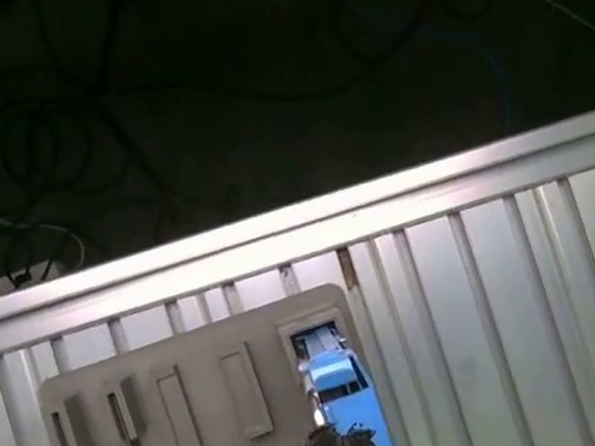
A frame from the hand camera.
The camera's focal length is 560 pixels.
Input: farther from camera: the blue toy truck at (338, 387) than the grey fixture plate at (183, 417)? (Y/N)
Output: N.
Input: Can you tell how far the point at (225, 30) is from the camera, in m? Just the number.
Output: 1.214
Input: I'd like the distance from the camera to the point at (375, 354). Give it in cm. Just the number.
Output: 37.3
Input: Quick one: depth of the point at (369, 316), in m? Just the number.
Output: 0.375
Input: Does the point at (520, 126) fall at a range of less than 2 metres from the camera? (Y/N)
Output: Y.
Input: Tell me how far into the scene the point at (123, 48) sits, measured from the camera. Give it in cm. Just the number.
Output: 120.7
